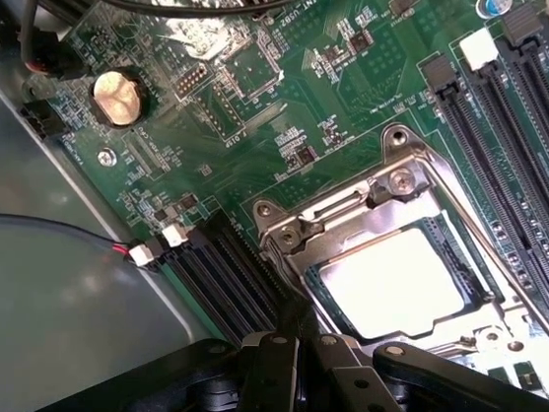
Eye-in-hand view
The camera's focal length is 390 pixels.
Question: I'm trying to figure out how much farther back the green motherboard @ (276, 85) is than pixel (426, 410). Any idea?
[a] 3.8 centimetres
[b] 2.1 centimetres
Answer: [a] 3.8 centimetres

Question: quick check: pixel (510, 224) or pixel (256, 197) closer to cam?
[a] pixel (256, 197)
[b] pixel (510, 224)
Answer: [b] pixel (510, 224)

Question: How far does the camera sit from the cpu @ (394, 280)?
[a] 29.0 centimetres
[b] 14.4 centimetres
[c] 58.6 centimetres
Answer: [b] 14.4 centimetres

